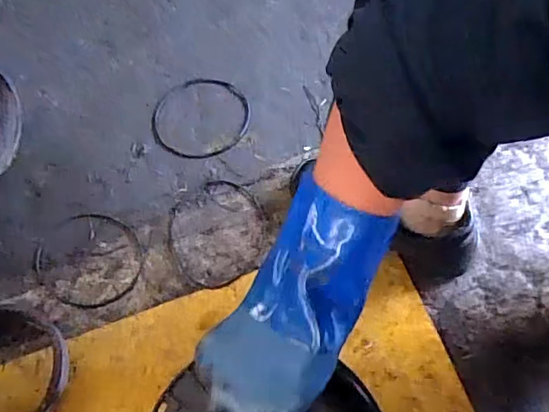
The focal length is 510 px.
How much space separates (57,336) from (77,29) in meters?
0.538

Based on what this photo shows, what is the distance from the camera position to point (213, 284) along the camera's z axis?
71.0cm

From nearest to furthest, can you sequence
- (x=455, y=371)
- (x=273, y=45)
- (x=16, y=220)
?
(x=455, y=371) < (x=16, y=220) < (x=273, y=45)

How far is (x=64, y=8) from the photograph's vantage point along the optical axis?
37.08 inches

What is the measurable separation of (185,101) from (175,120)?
40 millimetres

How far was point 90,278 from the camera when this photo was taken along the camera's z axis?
2.382 feet

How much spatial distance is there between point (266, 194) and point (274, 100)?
0.169m

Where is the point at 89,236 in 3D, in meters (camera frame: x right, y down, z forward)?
(-0.270, 0.044, 0.752)

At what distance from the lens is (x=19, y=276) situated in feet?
2.415

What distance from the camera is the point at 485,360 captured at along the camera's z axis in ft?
2.047

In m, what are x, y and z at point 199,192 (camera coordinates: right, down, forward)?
(-0.112, -0.020, 0.766)

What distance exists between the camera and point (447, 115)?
287 mm

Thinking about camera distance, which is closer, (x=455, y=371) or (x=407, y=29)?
(x=407, y=29)

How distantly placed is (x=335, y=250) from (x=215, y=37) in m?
0.616

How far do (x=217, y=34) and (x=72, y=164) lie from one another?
12.92 inches

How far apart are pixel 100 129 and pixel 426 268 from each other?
1.794ft

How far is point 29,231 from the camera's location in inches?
30.08

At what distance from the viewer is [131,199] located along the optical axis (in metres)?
0.765

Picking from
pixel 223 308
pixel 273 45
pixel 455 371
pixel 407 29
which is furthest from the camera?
pixel 273 45

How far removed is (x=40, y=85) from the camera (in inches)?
34.03

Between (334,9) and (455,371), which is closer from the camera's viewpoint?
(455,371)

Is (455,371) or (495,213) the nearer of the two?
(455,371)

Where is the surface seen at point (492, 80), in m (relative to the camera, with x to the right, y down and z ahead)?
(0.113, -0.065, 0.264)
